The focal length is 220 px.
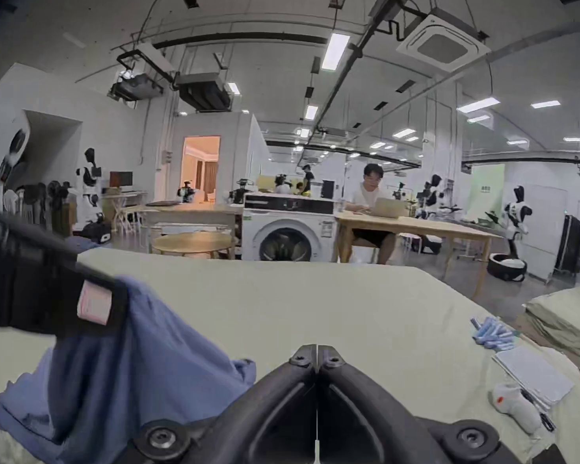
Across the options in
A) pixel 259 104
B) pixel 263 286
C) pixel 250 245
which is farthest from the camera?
pixel 259 104

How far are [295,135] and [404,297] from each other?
898.8 centimetres

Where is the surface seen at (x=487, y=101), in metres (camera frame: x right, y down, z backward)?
(3.851, -2.814, -2.801)

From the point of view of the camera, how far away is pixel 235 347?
39.9 centimetres

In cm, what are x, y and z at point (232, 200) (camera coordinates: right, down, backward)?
(-73.7, -40.9, -281.3)

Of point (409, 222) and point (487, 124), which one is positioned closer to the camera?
point (409, 222)

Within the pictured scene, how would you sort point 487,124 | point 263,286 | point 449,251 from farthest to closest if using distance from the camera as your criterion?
1. point 487,124
2. point 449,251
3. point 263,286

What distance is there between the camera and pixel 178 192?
329.2cm

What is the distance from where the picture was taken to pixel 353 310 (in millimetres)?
577

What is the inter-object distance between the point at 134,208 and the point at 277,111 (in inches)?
328.58

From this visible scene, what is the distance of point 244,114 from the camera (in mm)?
5858

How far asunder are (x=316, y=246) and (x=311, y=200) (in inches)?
12.08

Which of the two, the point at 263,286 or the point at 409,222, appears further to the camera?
the point at 409,222

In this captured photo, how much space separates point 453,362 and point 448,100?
7817mm

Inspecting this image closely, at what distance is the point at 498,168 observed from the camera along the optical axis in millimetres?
3136

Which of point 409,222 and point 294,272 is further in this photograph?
point 409,222

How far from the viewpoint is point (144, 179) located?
5.21 metres

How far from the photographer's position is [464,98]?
498.2 centimetres

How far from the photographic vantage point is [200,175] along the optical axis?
20.801ft

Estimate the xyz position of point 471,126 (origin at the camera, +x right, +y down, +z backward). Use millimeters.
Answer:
(6374, -4050, -5719)

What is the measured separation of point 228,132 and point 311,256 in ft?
18.55

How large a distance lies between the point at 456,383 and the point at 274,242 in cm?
136.7

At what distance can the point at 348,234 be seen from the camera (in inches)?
59.71
